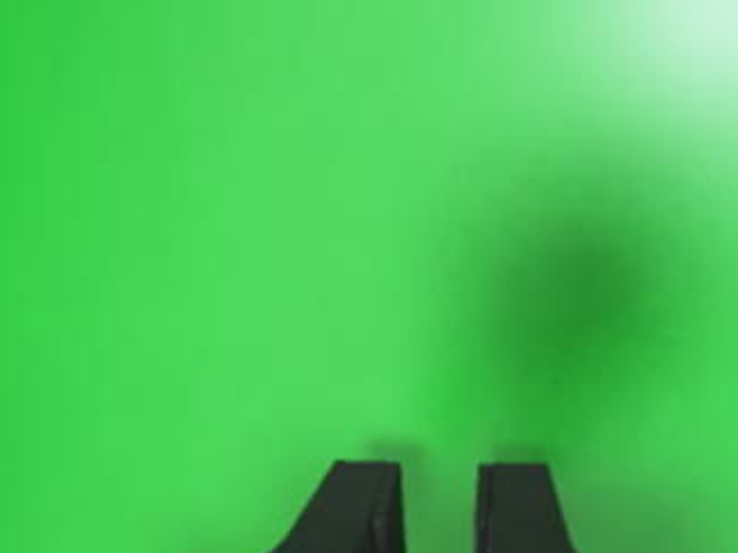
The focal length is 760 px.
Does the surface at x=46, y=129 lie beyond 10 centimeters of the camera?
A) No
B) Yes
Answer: B) Yes
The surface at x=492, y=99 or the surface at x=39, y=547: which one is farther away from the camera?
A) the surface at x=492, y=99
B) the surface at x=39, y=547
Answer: B) the surface at x=39, y=547
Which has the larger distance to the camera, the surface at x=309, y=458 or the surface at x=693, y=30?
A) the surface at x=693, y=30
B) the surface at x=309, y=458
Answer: B) the surface at x=309, y=458
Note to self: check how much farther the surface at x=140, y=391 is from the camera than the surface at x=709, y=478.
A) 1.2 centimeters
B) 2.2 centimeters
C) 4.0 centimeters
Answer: C) 4.0 centimeters
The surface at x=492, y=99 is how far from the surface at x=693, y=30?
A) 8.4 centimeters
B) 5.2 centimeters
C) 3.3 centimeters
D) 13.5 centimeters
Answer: C) 3.3 centimeters
